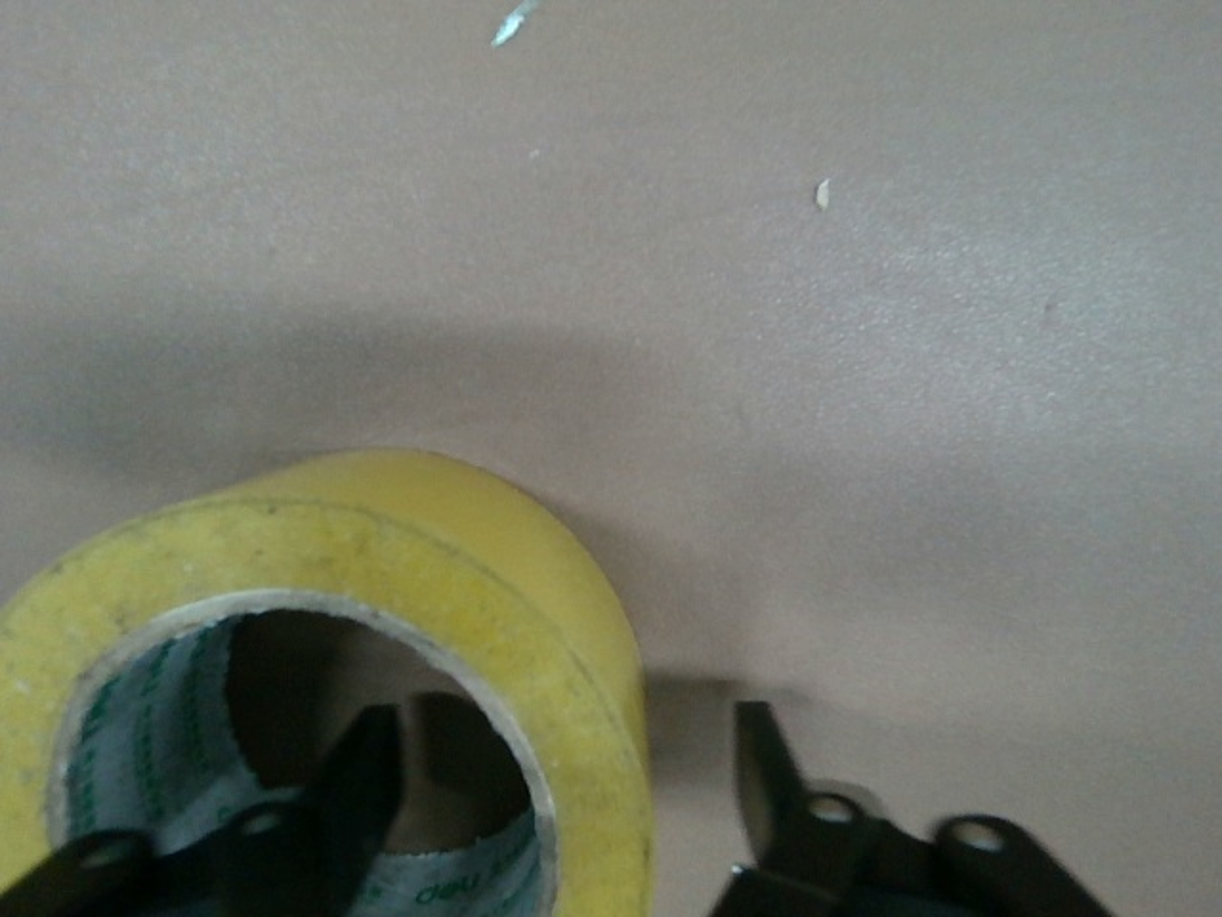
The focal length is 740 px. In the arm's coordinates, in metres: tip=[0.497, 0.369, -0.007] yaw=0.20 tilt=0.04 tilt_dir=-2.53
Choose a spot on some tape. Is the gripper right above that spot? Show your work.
Tape: pixel (413, 545)
Where the gripper would land: (566, 730)
Offset right in the image ≈ -0.015 m
Offset up in the image ≈ 0.055 m
Image right, in the arm's axes = (cos(yaw), sin(yaw)) = (cos(0.20), sin(0.20)) = (0.980, 0.199)
Image up, in the arm's axes = (-sin(yaw), cos(yaw)) = (-0.199, 0.980)
Move = offset right × image right + offset up × image up = -0.015 × (0.980, 0.199) + 0.055 × (-0.199, 0.980) = (-0.026, 0.051) m
New position = tip + move = (0.497, 0.369) + (-0.026, 0.051) = (0.471, 0.420) m
Length of the move = √((-0.026)² + 0.051²) = 0.057 m
Lined up (within 0.02 m)? 0.057 ≥ 0.02, so no
